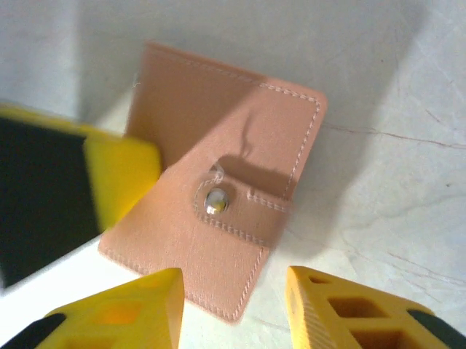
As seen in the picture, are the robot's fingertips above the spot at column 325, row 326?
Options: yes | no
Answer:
yes
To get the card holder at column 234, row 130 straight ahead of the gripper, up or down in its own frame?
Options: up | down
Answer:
up
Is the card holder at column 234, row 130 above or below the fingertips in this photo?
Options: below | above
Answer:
above
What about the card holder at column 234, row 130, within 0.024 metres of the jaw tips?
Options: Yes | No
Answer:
No
